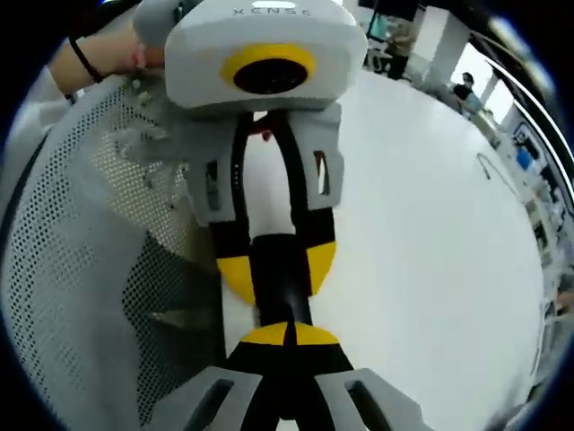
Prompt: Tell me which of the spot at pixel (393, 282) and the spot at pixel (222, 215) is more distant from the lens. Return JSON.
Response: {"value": "spot at pixel (393, 282)"}

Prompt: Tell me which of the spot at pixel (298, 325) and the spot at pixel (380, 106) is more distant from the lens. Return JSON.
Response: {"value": "spot at pixel (380, 106)"}

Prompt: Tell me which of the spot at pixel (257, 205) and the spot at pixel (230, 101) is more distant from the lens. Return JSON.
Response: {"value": "spot at pixel (257, 205)"}

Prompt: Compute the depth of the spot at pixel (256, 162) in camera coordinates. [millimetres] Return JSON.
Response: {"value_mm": 200}

